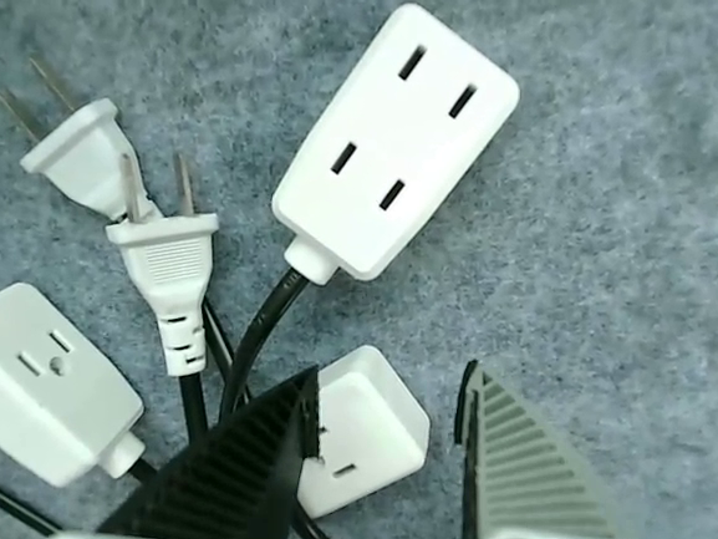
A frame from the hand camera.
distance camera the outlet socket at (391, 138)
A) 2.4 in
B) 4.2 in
B
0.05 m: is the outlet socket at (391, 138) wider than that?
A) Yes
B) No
B
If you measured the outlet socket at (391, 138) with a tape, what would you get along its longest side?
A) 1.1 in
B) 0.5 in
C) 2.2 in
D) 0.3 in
C
